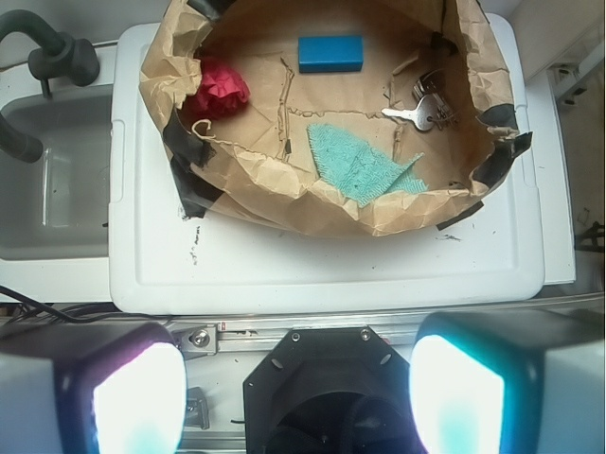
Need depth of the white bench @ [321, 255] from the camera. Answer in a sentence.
The z-distance from the camera to the white bench @ [321, 255] is 31.1 centimetres.
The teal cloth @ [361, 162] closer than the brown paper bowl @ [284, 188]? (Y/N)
N
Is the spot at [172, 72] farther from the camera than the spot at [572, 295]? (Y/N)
N
